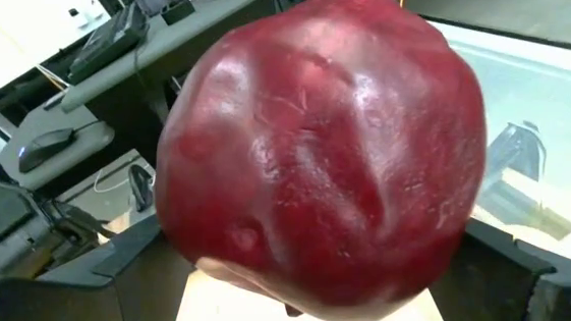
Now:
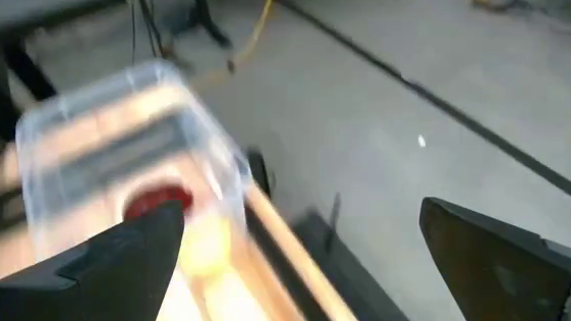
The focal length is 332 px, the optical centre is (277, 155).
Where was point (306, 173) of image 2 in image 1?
hidden
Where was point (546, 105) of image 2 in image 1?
out of view
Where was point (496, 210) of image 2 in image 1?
out of view
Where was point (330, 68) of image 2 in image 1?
hidden
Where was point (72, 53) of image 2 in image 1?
hidden
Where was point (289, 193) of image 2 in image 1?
hidden
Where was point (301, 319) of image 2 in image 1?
out of view
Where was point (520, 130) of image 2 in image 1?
out of view
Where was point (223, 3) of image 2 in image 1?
hidden
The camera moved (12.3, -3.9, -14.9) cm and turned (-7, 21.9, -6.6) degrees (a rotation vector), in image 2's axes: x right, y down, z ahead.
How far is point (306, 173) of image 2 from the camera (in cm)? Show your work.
Same point in image 1: hidden, so can't triangulate
Depth by eye ≈ 155.5 cm
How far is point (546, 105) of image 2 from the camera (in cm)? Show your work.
Same point in image 1: out of view, so can't triangulate
Depth by eye ≈ 170.4 cm
